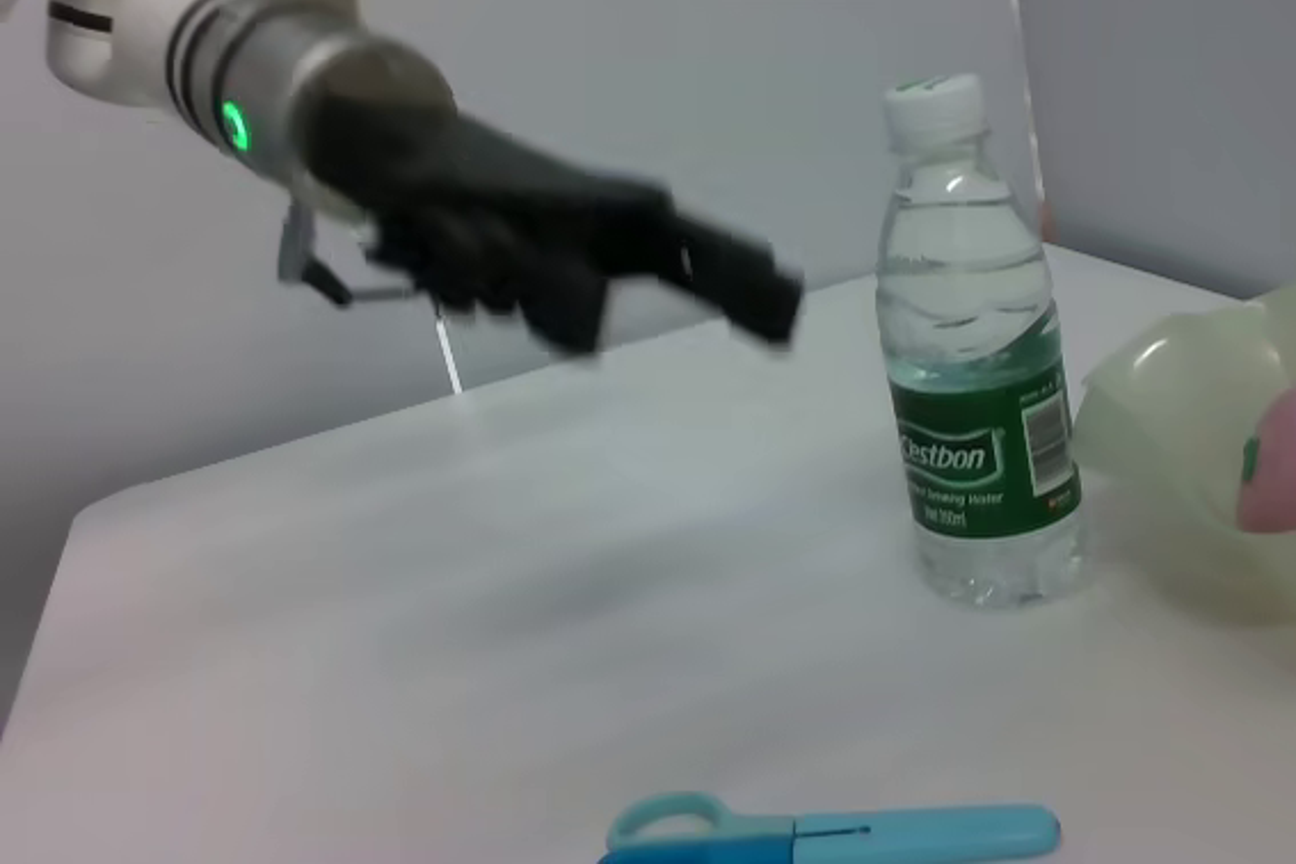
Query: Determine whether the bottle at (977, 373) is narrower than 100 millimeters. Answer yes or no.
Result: yes
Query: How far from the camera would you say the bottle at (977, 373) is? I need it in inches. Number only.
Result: 17.6
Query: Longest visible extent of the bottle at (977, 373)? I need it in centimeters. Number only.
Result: 17.8
